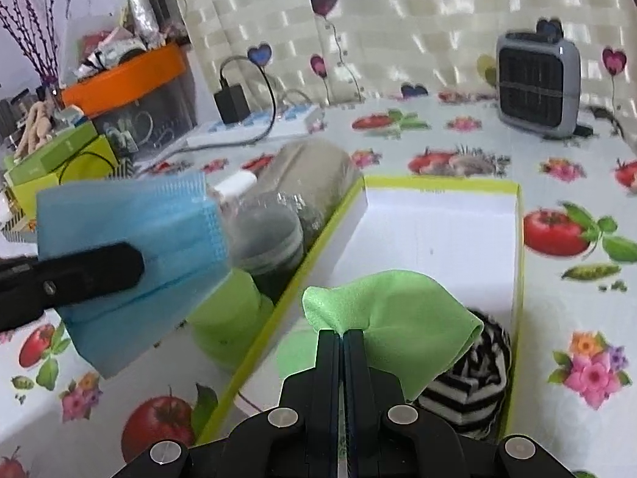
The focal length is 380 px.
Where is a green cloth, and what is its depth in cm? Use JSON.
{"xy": [417, 328], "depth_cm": 12.8}
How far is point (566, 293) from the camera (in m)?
0.23
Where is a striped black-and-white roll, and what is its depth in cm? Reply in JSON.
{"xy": [464, 395], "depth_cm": 16.6}
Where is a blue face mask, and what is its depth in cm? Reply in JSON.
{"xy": [166, 215], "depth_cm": 14.2}
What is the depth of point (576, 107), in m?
0.36
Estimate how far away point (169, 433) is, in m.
0.22
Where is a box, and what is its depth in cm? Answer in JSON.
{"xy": [447, 229], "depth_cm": 31.4}
